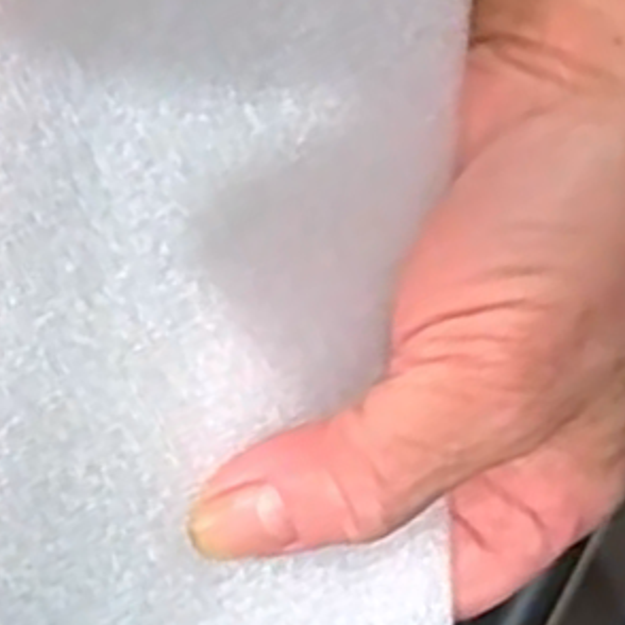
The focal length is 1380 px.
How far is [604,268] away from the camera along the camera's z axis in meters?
0.210

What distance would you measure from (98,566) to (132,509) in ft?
0.034

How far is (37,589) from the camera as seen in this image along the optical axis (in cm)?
21.2

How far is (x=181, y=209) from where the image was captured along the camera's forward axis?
0.211 meters

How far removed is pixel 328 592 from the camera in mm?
228

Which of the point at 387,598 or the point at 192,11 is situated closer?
the point at 192,11

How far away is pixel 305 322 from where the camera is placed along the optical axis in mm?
224

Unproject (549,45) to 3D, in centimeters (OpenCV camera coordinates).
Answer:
(3.9, -4.4, 22.9)

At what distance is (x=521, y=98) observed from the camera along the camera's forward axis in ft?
0.755

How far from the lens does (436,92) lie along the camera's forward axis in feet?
0.745

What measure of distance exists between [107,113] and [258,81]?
0.025 metres

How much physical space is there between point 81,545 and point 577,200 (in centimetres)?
9.3

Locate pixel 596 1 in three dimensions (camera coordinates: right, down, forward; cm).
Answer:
(4.6, -5.1, 22.5)

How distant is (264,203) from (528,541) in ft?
0.241

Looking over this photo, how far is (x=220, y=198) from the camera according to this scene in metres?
0.214

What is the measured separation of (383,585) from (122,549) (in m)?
0.045

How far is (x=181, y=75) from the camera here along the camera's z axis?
0.207 m

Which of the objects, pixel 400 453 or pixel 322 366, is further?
pixel 322 366

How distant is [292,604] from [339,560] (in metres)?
0.011

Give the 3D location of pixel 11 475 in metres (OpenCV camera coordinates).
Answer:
(-0.046, 0.025, 0.209)
